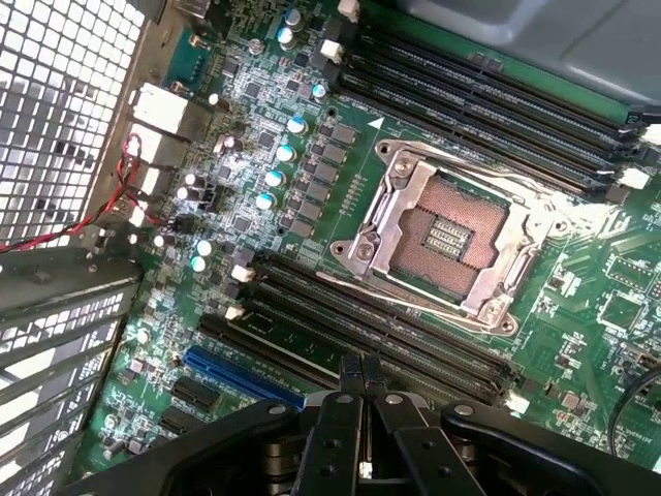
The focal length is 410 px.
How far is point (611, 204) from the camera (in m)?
0.191
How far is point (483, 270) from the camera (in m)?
0.197
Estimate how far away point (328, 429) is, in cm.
9.2
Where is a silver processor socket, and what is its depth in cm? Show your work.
Pixel: (440, 243)
Opposite edges: (373, 200), (529, 267)
Size in pixels = √((529 − 373)² + (267 − 200)²) = 170 px
Physical size ≈ 8.2 cm
Distance = focal length × physical size ÷ size in pixels = 410 × 8.2 ÷ 170 = 19.8 cm
